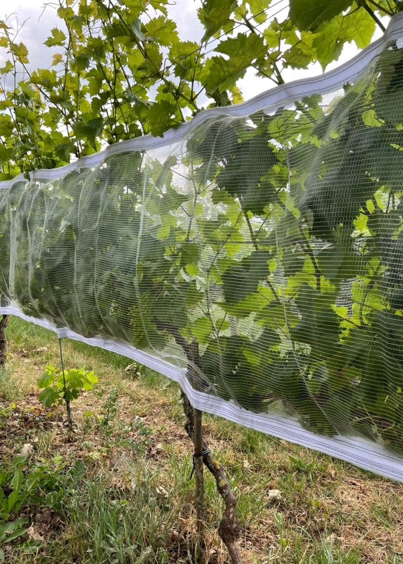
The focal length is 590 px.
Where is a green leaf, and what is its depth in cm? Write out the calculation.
Pixel: (235, 62)
Edges: (205, 88), (260, 35)
Apparent size = √((260 - 205)² + (88 - 35)²) = 76 px
Actual size ≈ 19.0 cm
Distance from the camera = focal length · actual size / apparent size = 590 · 19.0 / 76 = 147.5 cm
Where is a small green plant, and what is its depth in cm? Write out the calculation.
Pixel: (64, 386)
Edges: (39, 395), (96, 376)
Apparent size = √((96 - 39)² + (395 - 376)²) = 60 px
Actual size ≈ 26.9 cm
Distance from the camera = focal length · actual size / apparent size = 590 · 26.9 / 60 = 264.5 cm
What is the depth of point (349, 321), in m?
1.25
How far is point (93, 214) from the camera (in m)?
1.82
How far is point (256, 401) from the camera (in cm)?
140.7
